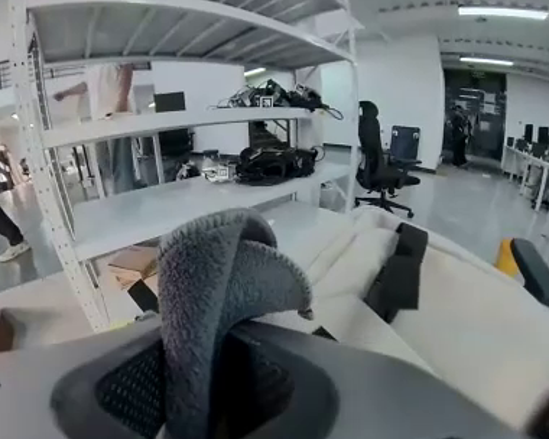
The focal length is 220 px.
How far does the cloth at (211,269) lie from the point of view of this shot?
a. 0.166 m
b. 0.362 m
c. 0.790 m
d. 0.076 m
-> d.
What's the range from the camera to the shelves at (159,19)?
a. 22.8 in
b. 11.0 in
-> a.
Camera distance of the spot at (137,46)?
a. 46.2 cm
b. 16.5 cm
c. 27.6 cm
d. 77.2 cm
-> d.
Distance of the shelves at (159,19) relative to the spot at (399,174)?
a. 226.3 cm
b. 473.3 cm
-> a.
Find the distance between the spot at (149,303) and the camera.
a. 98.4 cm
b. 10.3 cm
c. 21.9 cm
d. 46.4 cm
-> c.
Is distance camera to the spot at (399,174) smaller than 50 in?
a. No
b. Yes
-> a.
